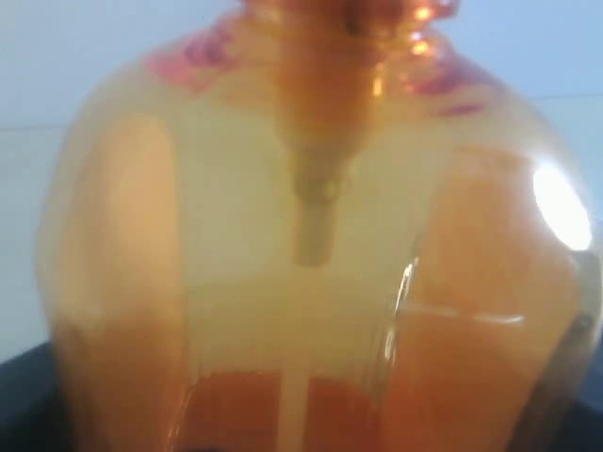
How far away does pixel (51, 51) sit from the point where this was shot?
18.1 in
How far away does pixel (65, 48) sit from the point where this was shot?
18.2 in
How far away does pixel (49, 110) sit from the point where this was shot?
19.3 in
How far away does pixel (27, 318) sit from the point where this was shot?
11.1 in
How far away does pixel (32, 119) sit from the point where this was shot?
19.3 in
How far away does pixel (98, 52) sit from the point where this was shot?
18.6 in
